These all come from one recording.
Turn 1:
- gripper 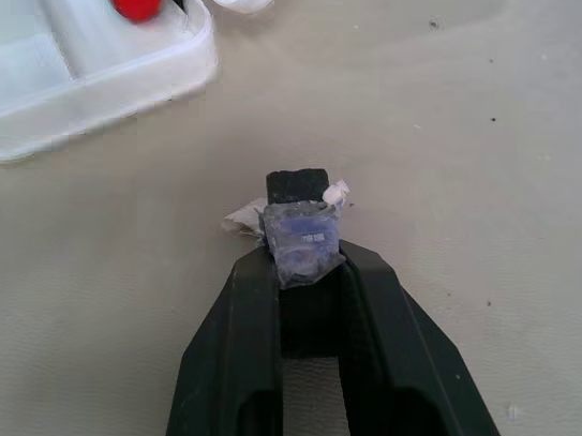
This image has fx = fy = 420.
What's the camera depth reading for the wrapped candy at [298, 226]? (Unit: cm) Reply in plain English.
Somewhere near 8.8 centimeters.
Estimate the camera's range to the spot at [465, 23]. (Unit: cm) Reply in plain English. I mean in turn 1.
It's about 16.7 centimeters away.
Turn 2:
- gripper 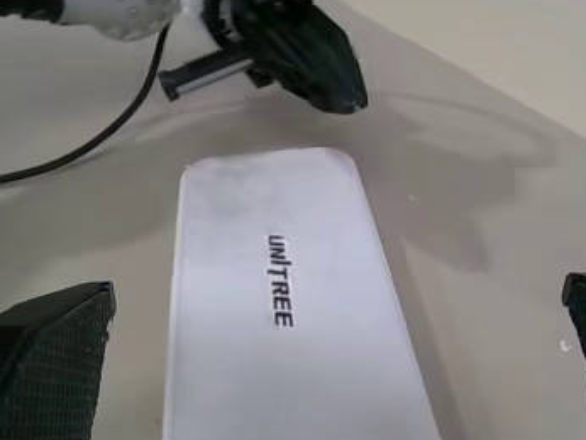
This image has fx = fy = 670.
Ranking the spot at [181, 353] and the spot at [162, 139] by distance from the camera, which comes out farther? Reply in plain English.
The spot at [162, 139] lies farther out.
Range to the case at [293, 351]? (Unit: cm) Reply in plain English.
The depth is 22.8 centimeters.
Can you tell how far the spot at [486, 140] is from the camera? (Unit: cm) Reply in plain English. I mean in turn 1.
The camera is 13.3 centimeters from the spot at [486, 140].
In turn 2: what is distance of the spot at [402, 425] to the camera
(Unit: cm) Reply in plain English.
Somewhere near 20.1 centimeters.
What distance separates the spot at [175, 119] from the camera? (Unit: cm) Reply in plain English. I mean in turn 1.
Roughly 13.3 centimeters.
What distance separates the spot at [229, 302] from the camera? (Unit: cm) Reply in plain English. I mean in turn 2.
Somewhere near 24.9 centimeters.
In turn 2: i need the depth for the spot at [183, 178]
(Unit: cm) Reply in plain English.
Depth: 32.1 centimeters.
